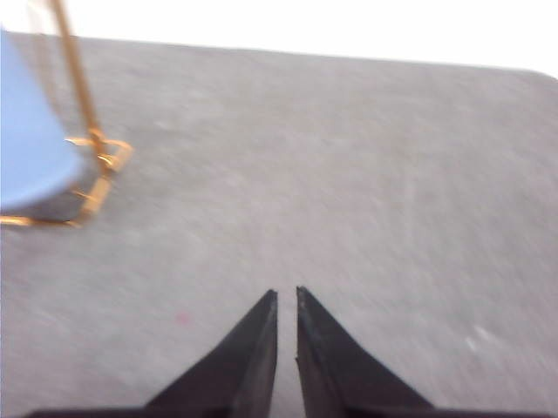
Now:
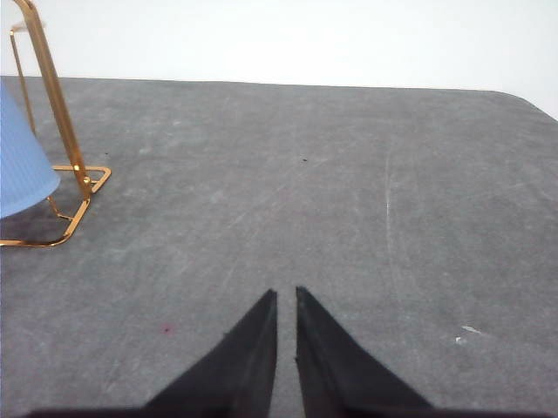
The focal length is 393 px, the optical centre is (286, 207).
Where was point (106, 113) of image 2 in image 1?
[125, 81]
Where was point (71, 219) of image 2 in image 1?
[89, 197]
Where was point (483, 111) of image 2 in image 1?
[516, 92]
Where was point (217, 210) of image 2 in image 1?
[234, 193]
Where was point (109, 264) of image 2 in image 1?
[127, 247]
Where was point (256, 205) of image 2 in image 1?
[274, 190]
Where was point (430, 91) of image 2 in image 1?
[461, 66]
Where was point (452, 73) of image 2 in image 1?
[487, 48]
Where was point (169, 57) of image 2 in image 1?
[189, 20]
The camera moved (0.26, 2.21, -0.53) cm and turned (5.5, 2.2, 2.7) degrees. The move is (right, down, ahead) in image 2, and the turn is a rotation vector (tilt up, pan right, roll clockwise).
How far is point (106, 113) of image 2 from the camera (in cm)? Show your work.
Match in image 1: (125, 81)
Lens distortion: small
Corrected for the turn = (125, 81) rotated by (-5.5, -2.2, -2.7) degrees = (106, 128)
Disparity in y = 128 - 113 = 15 px
Pixels from centre = 128 - 207 = -79 px
Depth = (focal length * move down - pixels from centre * move ahead) / disparity = (393 * 2.21 - (-79) * (-0.53)) / 15 = (868.53 - 41.87) / 15 = 826.66 / 15 = 55.1 cm
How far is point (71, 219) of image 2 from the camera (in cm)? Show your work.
Match in image 1: (89, 197)
Lens distortion: small
Corrected for the turn = (89, 197) rotated by (-5.5, -2.2, -2.7) degrees = (70, 245)
Disparity in y = 245 - 219 = 26 px
Pixels from centre = 245 - 207 = 38 px
Depth = (focal length * move down - pixels from centre * move ahead) / disparity = (393 * 2.21 - 38 * (-0.53)) / 26 = (868.53 - (-20.14)) / 26 = 888.67 / 26 = 34.2 cm
